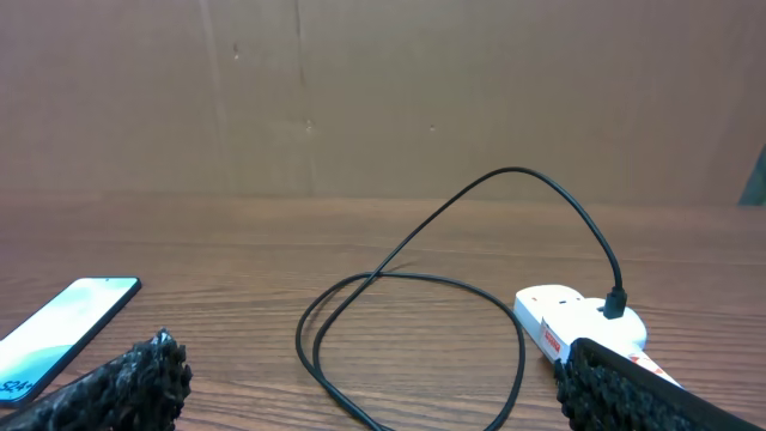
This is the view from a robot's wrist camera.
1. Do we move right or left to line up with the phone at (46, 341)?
left
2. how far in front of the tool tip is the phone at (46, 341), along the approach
0.192 meters
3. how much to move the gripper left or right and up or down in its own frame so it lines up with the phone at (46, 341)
left 0.300 meters, then down 0.176 meters
